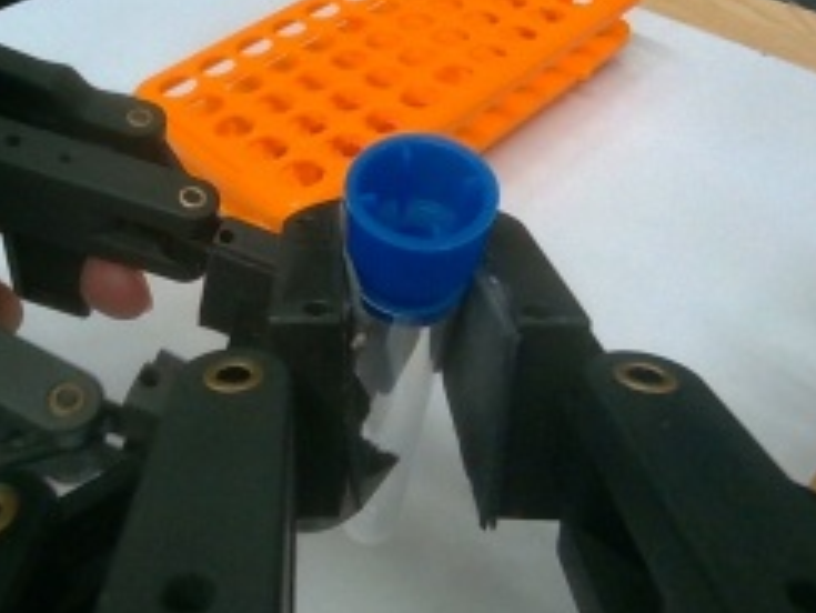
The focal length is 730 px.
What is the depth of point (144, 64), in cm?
44.3
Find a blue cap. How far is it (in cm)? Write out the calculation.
Pixel: (421, 184)
Opposite edges: (422, 134), (422, 321)
Apparent size = 321 - 134 = 187 px
Physical size ≈ 1.9 cm
Distance from the camera = focal length * physical size / apparent size = 730 * 1.9 / 187 = 7.4 cm
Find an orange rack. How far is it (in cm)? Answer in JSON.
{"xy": [447, 41], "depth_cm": 34.9}
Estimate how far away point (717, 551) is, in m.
0.047
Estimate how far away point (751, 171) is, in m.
0.329
